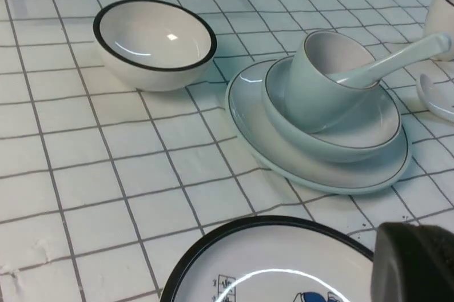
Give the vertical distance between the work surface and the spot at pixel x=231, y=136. 0 mm.
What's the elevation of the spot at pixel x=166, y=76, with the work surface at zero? 46 mm.
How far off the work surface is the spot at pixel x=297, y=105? 47 mm.
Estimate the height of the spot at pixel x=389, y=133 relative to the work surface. 46 mm.
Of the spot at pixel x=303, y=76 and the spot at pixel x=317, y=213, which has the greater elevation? The spot at pixel x=303, y=76.
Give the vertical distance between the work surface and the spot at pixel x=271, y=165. 19 mm.
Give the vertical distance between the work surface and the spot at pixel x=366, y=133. 31 mm.
